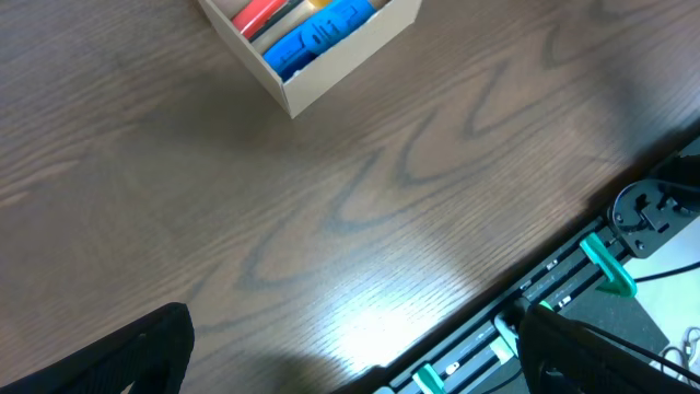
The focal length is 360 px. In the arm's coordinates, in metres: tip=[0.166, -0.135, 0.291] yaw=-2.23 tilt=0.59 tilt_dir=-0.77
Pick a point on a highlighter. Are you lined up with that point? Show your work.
Highlighter: pixel (329, 26)
Spot straight below the gripper: (332, 262)
Error right in the image ≈ -0.006 m
Error up in the image ≈ 0.257 m
Image right, in the arm's axes = (cos(yaw), sin(yaw)) = (cos(-2.23), sin(-2.23)) = (-0.612, -0.790)
Image up, in the arm's axes = (-sin(yaw), cos(yaw)) = (0.790, -0.612)
Move = error right × image right + error up × image up = -0.006 × (-0.612, -0.790) + 0.257 × (0.790, -0.612) = (0.207, -0.153) m
New position = tip + move = (0.166, -0.135) + (0.207, -0.153) = (0.373, -0.288) m
Distance to move = √(0.207² + (-0.153)²) = 0.257 m
Lined up (within 0.02 m)? 0.257 ≥ 0.02, so no
